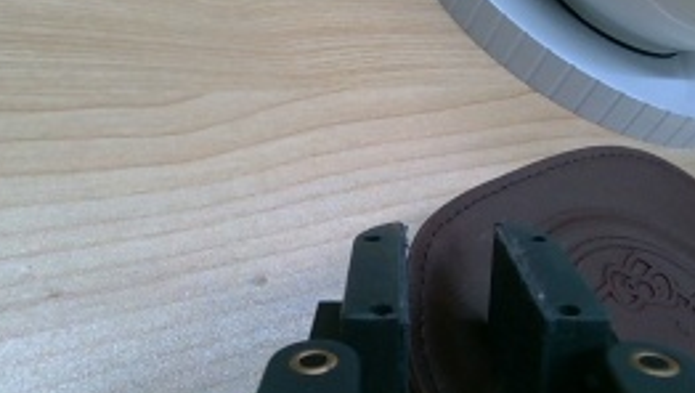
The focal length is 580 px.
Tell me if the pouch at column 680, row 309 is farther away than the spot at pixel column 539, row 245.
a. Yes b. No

a

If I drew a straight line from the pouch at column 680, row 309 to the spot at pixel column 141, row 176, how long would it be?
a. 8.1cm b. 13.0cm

b

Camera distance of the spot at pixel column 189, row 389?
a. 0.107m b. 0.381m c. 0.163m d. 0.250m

a

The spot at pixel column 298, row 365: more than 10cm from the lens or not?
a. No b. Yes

a

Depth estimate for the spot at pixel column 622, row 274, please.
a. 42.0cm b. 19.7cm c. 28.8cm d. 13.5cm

d

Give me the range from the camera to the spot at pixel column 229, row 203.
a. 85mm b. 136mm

b

